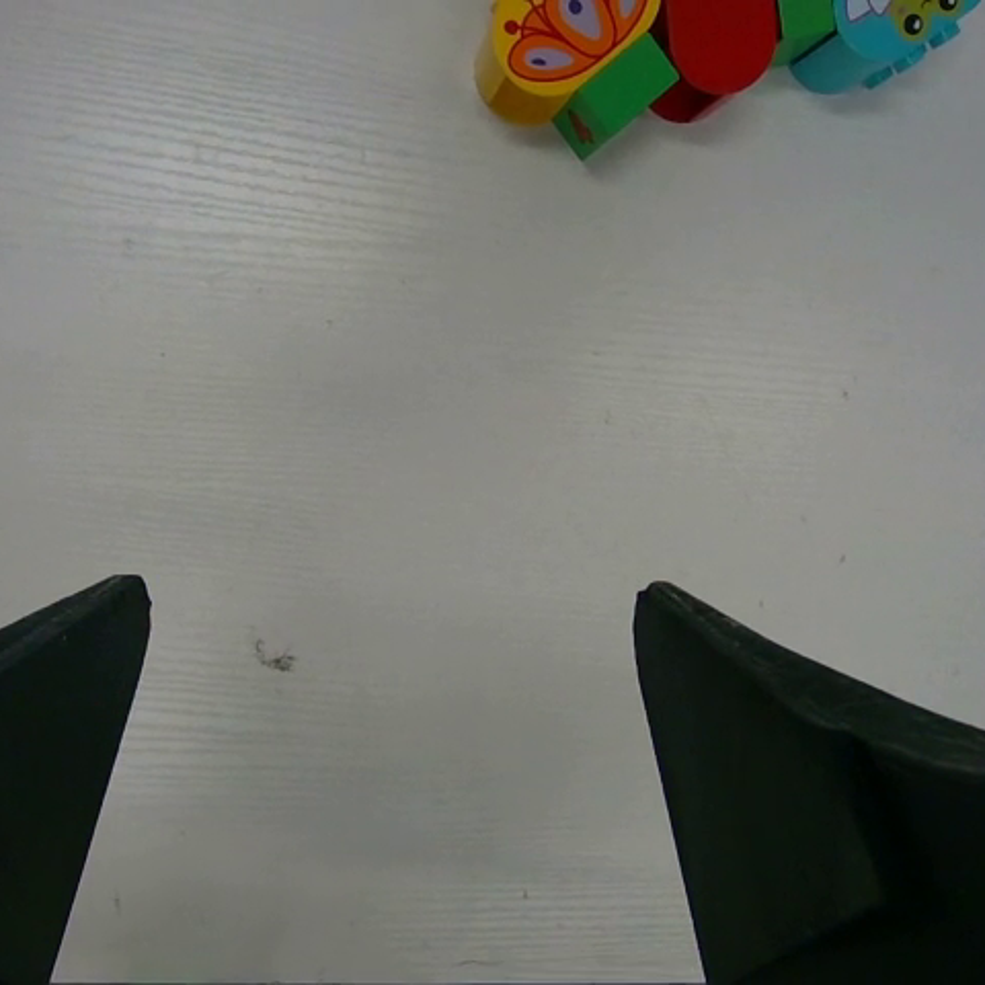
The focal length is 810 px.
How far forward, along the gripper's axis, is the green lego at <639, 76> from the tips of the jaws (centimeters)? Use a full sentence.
Moving straight along its axis, the tool tip reaches the level of the green lego at <639, 76> after 19.7 centimeters.
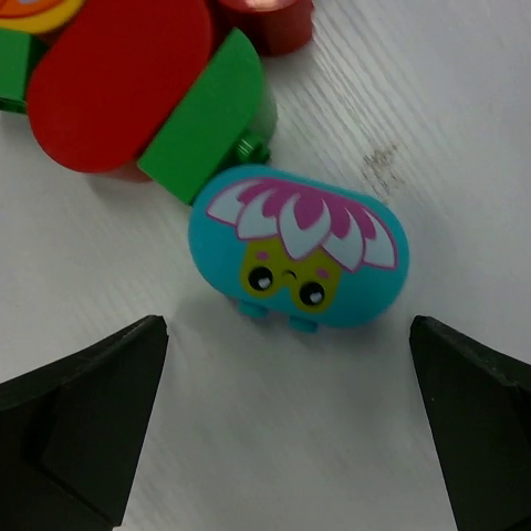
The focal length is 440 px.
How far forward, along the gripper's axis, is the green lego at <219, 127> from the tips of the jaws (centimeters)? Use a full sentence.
Moving straight along its axis, the tool tip reaches the level of the green lego at <219, 127> after 2.5 centimeters.
